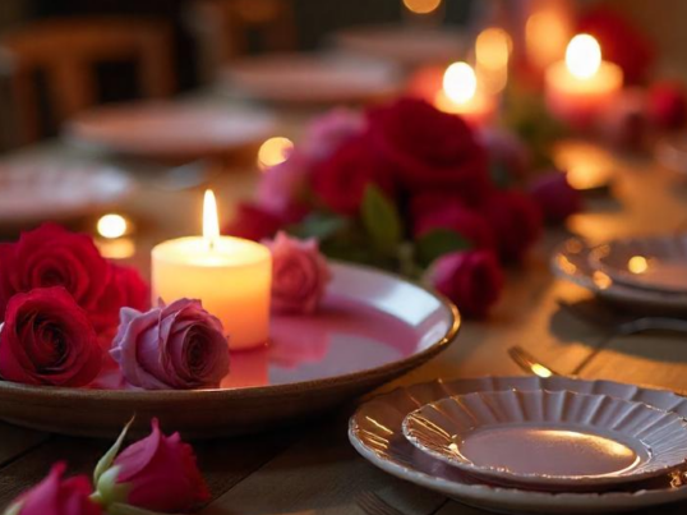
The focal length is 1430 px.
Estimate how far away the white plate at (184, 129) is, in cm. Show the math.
Edges: (63, 129), (278, 129)
Real size: about 34.9 cm
Size in the image = 278 - 63 = 215 px
Distance = focal length * real size / size in the image = 1430 * 34.9 / 215 = 232.1 cm
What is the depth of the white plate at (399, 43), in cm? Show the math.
Edges: (329, 41), (467, 48)
Real size: about 30.8 cm
Size in the image = sqrt((467 - 329)^2 + (48 - 41)^2) = 138 px
Distance = focal length * real size / size in the image = 1430 * 30.8 / 138 = 319.2 cm
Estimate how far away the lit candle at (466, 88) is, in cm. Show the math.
Edges: (440, 79), (497, 102)
Real size: about 9.0 cm
Size in the image = sqrt((497 - 440)^2 + (102 - 79)^2) = 61 px
Distance = focal length * real size / size in the image = 1430 * 9.0 / 61 = 211.0 cm
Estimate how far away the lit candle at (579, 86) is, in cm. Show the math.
Edges: (601, 46), (550, 112)
Real size: about 13.8 cm
Size in the image = sqrt((601 - 550)^2 + (112 - 46)^2) = 83 px
Distance = focal length * real size / size in the image = 1430 * 13.8 / 83 = 237.8 cm
